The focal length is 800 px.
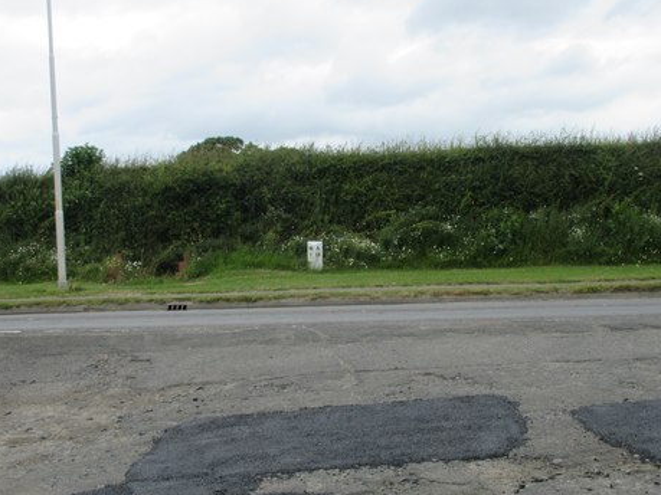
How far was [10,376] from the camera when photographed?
32.7ft

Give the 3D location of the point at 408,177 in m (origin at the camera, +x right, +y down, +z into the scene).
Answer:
(2.61, -2.35, 27.00)

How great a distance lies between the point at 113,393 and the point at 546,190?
66.4 ft

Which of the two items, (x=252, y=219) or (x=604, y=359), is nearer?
(x=604, y=359)

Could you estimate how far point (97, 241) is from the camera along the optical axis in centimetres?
2748

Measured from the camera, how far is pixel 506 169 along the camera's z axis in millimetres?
26438

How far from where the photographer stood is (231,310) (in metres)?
17.0

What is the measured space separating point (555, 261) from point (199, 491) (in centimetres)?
2015

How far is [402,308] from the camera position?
51.6 ft

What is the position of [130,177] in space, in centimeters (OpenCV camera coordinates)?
(-708, -247, 2819)

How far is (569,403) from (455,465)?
1.99 meters

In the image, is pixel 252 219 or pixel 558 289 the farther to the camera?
pixel 252 219

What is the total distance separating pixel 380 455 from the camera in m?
5.99

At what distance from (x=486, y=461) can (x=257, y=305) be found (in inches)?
476

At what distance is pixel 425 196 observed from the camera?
26.7m

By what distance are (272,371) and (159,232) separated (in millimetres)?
18916

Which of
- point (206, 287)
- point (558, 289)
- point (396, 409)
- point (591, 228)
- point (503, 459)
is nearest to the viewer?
point (503, 459)

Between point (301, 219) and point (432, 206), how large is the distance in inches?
173

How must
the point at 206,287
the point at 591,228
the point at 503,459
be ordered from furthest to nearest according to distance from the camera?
the point at 591,228, the point at 206,287, the point at 503,459

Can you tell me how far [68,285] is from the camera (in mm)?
22142

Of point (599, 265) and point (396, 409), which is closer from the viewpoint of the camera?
point (396, 409)

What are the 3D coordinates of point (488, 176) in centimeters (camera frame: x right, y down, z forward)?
(521, -234, 2645)

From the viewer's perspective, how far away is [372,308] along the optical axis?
16.0 meters
